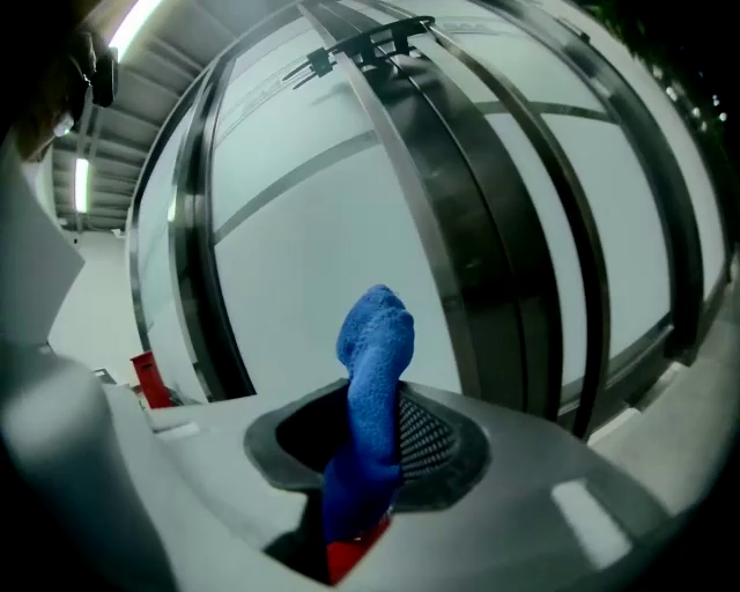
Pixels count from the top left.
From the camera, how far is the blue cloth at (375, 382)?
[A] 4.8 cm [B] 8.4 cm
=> B
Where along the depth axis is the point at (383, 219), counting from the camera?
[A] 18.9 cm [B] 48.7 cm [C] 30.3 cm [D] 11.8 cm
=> C
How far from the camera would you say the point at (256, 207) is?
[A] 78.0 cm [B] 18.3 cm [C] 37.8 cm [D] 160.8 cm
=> C
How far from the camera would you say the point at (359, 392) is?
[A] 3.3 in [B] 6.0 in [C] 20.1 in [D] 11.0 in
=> A
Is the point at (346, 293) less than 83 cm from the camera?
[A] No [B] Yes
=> B
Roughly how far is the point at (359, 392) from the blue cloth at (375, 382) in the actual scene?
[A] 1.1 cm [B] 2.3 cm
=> A
